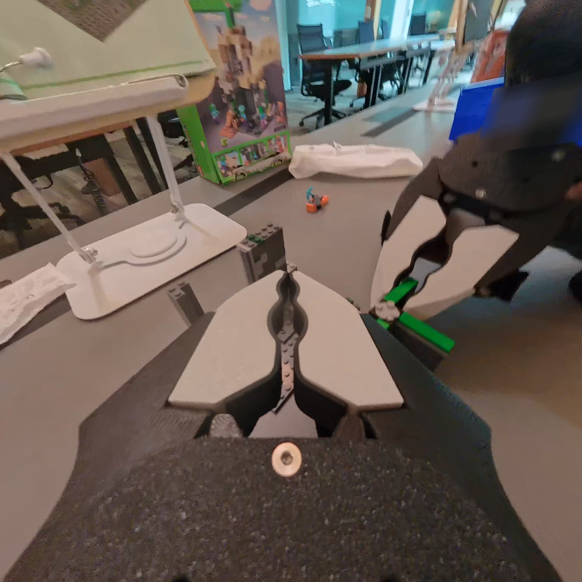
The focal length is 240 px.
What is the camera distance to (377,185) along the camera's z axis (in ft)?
1.451

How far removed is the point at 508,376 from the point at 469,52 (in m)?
1.058

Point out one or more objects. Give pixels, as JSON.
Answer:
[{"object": "thin grey studded plate", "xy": [287, 359]}]

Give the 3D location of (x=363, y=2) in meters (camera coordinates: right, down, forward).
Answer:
(1.338, -5.295, 4.483)

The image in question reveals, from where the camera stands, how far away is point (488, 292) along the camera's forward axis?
173 mm

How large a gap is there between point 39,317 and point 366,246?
15.44 inches

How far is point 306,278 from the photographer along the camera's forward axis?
11.8cm

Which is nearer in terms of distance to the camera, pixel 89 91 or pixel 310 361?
pixel 310 361

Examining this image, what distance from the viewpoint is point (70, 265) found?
12.89 inches

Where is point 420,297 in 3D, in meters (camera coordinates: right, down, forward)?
(0.087, 0.005, 0.165)

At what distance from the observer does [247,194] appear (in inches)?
17.81

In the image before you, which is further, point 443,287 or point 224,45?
point 224,45

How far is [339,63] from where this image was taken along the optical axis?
113.13 inches

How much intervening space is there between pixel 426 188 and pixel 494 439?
179mm

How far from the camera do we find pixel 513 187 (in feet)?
0.501

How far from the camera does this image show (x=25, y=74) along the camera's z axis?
0.623ft

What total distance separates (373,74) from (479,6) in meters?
3.239

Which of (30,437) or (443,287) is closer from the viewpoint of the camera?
(443,287)
